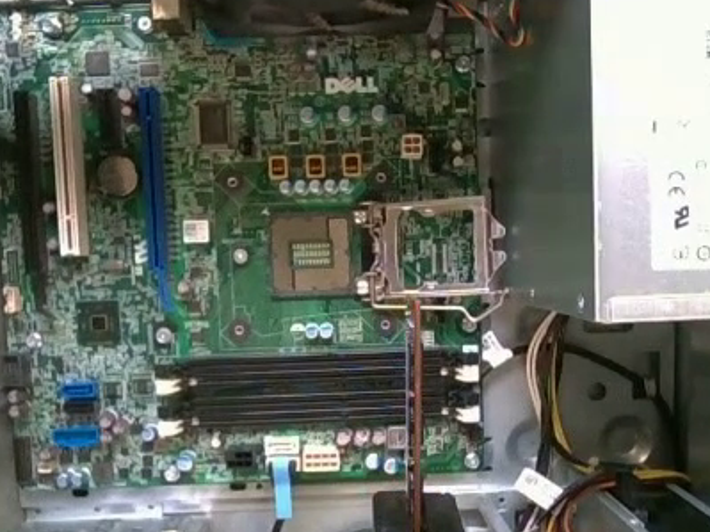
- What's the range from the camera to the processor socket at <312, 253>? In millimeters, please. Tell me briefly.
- In this image, the depth of the processor socket at <312, 253> is roughly 362 millimeters.
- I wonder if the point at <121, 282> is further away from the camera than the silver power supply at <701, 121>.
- Yes
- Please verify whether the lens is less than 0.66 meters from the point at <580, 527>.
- Yes
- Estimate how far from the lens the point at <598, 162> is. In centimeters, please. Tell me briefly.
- The point at <598, 162> has a depth from the camera of 22.1 centimeters.
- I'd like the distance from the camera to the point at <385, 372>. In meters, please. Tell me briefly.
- Measured from the camera, the point at <385, 372> is 0.359 meters away.
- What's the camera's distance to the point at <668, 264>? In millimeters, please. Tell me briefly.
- The distance between the lens and the point at <668, 264> is 221 millimeters.
